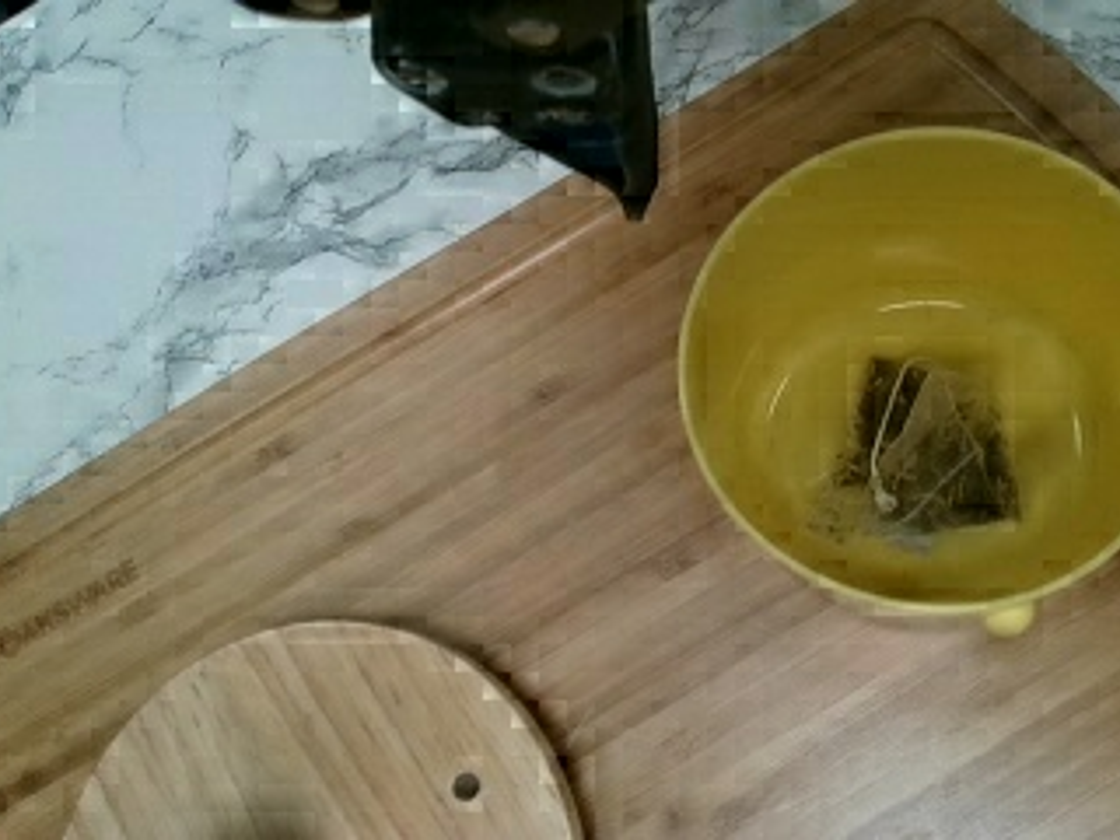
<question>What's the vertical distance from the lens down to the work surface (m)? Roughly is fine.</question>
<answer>0.31 m</answer>
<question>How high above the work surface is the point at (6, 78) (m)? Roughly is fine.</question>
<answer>0.00 m</answer>
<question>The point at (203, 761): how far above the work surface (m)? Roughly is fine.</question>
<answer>0.04 m</answer>
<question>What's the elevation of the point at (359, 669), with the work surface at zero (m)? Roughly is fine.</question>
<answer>0.04 m</answer>
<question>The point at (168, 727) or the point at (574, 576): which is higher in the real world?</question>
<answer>the point at (168, 727)</answer>
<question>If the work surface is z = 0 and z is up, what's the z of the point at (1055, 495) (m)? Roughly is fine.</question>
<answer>0.03 m</answer>
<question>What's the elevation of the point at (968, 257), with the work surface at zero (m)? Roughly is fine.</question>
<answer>0.05 m</answer>
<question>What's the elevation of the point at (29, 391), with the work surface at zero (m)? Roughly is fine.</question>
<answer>0.00 m</answer>
